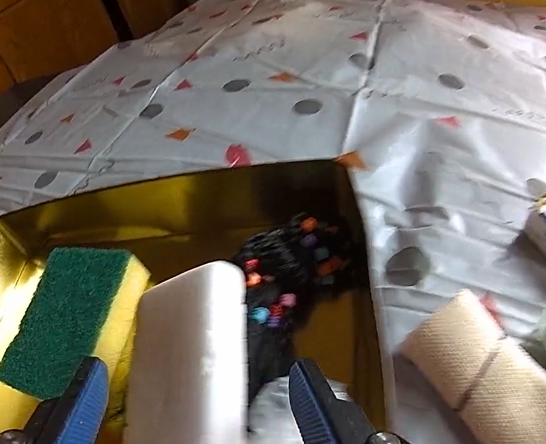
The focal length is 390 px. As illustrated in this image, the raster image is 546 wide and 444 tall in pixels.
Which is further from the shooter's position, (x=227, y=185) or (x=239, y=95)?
(x=239, y=95)

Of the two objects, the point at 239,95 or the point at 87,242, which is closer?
the point at 87,242

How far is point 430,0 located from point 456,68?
1.246 feet

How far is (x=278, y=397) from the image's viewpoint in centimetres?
13.6

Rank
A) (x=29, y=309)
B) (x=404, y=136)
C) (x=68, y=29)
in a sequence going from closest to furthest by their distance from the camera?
(x=29, y=309)
(x=404, y=136)
(x=68, y=29)

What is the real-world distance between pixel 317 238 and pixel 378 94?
214 mm

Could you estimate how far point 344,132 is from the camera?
325 mm

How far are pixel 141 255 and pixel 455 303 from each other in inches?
8.17

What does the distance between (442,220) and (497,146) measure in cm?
11.6

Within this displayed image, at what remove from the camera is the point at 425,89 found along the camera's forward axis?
36.9 centimetres

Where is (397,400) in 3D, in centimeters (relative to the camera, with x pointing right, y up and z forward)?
(6.7, -8.7, 17.6)

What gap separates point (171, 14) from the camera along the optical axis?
121.1cm

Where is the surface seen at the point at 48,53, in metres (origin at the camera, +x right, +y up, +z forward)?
(-0.581, 0.482, 0.854)

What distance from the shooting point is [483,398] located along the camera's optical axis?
5.83 inches

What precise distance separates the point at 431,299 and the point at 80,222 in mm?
254

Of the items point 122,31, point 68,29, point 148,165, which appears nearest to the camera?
point 148,165

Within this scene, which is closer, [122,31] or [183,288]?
[183,288]

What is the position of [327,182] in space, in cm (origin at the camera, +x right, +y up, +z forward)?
(3.3, 2.4, 23.1)

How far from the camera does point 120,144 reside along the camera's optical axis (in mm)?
380

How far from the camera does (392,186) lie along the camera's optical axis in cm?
27.7

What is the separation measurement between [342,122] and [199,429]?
0.284m

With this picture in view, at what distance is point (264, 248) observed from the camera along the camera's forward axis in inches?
8.01

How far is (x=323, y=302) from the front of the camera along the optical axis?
8.51 inches
